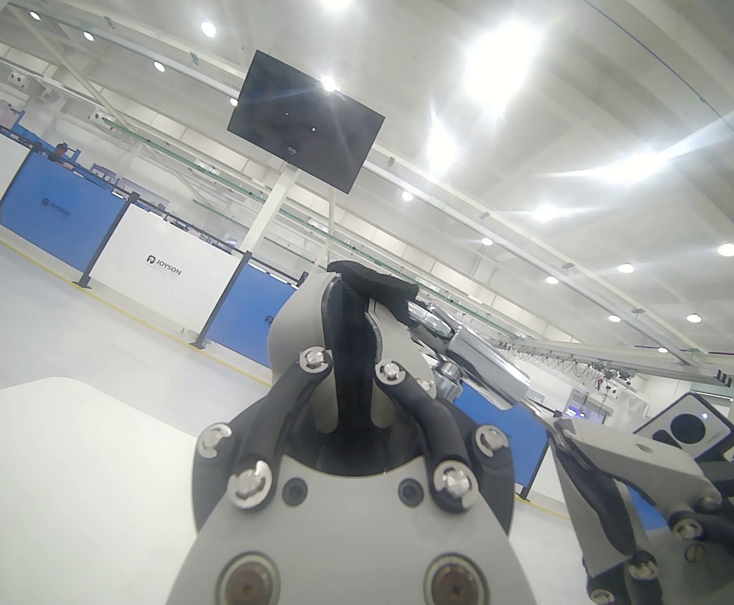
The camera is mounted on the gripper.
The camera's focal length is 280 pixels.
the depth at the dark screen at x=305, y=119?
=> 3.30 meters
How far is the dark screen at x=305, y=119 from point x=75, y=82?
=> 5.31 meters
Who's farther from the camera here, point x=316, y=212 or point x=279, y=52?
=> point x=316, y=212
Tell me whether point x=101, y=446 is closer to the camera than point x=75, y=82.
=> yes
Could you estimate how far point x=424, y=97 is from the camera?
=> 3.71 meters
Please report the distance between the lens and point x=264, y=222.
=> 4.11 meters
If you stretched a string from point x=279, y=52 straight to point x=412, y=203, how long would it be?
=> 3.17 meters
